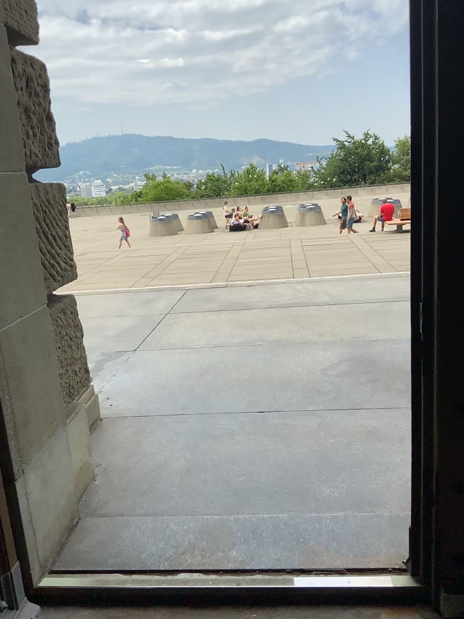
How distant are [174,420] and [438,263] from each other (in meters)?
2.16

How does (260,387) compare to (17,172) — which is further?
(260,387)

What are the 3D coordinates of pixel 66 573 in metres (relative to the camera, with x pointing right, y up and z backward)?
(-0.61, -0.97, -2.03)

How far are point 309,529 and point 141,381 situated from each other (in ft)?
6.74

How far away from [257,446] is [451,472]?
53.9 inches

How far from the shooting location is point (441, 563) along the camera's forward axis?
1.76m

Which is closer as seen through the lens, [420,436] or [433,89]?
[433,89]

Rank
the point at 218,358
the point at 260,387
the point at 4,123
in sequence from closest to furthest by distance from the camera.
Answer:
the point at 4,123 → the point at 260,387 → the point at 218,358

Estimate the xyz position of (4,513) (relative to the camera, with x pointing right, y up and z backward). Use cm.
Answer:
(-72, -65, -176)

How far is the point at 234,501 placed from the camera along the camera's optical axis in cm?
244

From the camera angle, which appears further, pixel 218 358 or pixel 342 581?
pixel 218 358

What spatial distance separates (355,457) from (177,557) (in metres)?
1.06

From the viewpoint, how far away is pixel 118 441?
121 inches

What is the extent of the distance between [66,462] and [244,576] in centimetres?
89

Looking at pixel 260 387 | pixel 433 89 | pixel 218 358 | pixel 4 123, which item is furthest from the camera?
pixel 218 358

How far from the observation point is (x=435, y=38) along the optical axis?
54.5 inches

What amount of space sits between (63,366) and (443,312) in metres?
1.59

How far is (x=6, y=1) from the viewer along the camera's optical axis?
200 centimetres

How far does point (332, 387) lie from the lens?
3649mm

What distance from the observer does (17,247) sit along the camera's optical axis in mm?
1958

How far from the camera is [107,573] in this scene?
2.02 metres

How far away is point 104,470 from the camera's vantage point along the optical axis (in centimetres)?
276

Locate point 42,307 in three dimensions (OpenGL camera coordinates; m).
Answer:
(-0.74, 0.01, -2.16)
